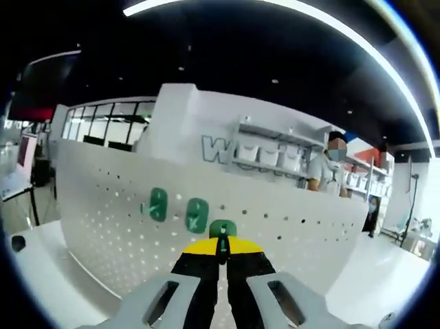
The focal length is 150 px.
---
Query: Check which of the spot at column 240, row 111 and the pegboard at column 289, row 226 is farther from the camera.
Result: The spot at column 240, row 111, I'd say.
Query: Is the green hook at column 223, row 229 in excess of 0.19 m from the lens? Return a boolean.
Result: false
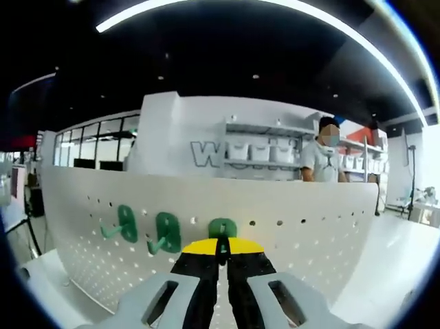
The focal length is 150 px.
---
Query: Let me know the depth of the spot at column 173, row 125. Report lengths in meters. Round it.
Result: About 2.5 m.
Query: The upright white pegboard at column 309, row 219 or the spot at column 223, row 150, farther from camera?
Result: The spot at column 223, row 150, by depth.
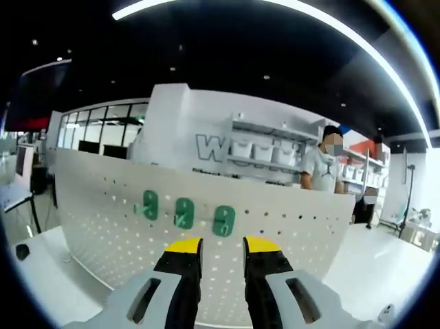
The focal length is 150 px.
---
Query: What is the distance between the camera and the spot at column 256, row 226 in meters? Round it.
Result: Around 0.2 m.
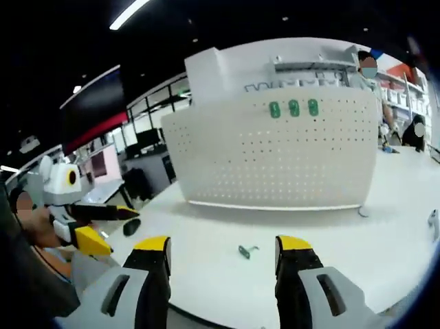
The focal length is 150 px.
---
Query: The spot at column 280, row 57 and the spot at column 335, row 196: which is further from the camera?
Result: That's the spot at column 280, row 57.
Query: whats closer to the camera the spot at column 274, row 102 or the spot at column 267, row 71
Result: The spot at column 274, row 102 is closest.
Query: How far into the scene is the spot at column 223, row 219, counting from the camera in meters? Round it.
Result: 0.5 m from the camera.
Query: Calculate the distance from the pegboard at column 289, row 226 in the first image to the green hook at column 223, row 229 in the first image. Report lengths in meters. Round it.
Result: 0.1 m or so.
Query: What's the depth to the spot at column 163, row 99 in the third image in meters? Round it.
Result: About 2.4 m.
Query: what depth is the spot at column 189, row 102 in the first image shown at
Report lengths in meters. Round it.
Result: Around 2.5 m.
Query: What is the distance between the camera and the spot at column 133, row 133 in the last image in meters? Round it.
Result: Close to 4.6 m.
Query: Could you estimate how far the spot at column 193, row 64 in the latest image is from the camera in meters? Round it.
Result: Maybe 2.4 m.
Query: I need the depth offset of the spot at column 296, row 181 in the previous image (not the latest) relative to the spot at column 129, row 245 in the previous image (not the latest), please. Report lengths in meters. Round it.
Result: My estimate is 2.4 m.
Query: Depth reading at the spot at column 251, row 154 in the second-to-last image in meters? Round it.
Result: 2.1 m or so.
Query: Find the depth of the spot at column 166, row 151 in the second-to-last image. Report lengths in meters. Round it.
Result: Around 2.5 m.
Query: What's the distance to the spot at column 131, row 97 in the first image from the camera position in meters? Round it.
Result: The depth is 3.2 m.
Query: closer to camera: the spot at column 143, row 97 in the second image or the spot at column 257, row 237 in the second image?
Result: The spot at column 257, row 237 in the second image is closer to the camera.
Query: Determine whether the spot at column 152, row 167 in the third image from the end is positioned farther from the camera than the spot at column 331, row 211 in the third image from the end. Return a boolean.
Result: true
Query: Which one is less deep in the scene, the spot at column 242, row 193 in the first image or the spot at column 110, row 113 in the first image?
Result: The spot at column 242, row 193 in the first image, by the look of it.
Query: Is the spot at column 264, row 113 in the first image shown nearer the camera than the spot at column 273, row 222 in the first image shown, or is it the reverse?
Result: The nearer one is the spot at column 273, row 222 in the first image shown.
